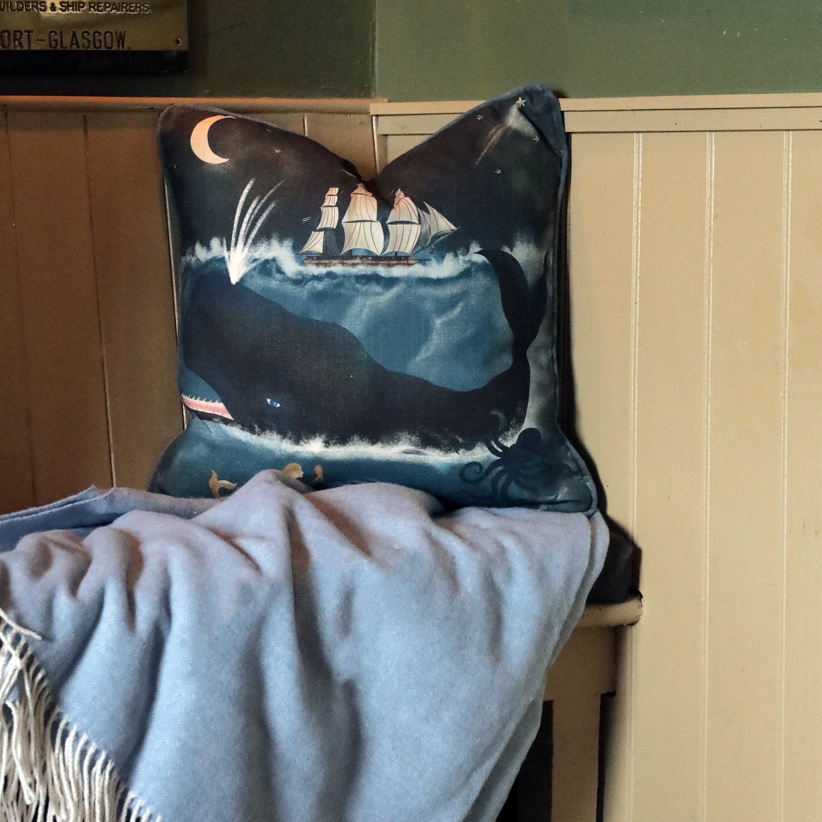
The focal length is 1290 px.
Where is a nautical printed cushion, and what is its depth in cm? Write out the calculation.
Position in the image: (371, 309)
Endpoints: (181, 250), (555, 368)
Apparent size = sqrt((555 - 181)^2 + (368 - 250)^2) = 392 px
True size ≈ 45.0 cm
Distance = focal length * true size / apparent size = 1290 * 45.0 / 392 = 148.1 cm
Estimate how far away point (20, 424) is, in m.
1.597
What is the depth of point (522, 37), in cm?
159.4
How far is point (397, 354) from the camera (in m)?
1.458
